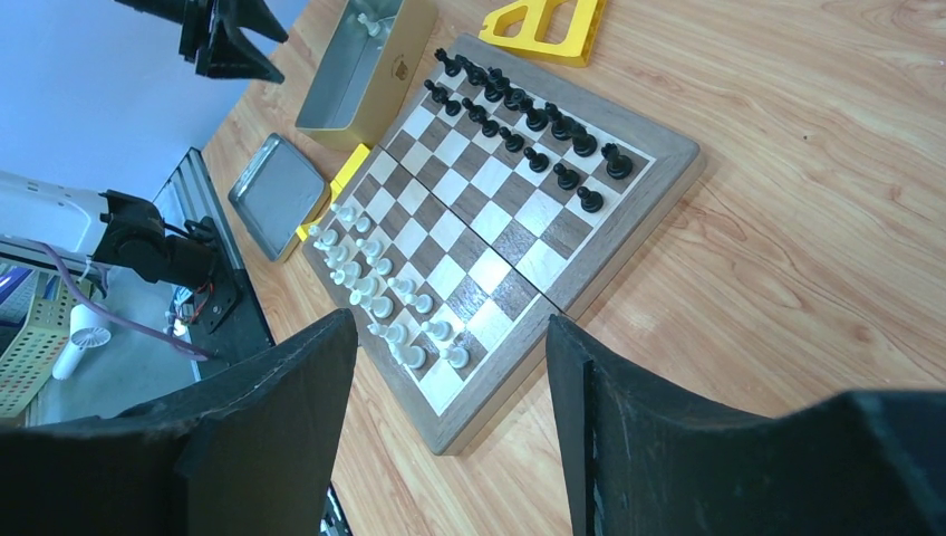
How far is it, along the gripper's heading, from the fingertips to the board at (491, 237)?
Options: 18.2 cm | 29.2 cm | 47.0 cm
18.2 cm
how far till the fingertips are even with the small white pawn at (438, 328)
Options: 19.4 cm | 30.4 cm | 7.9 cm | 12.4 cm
12.4 cm
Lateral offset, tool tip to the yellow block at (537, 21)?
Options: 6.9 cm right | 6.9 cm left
6.9 cm right
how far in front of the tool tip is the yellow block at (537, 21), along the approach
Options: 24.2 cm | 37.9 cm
37.9 cm
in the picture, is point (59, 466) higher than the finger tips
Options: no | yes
no
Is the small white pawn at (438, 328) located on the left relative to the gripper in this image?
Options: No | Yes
Yes
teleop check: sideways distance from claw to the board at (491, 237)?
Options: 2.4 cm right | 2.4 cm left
2.4 cm right
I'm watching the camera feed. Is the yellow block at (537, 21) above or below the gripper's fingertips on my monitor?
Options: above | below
above
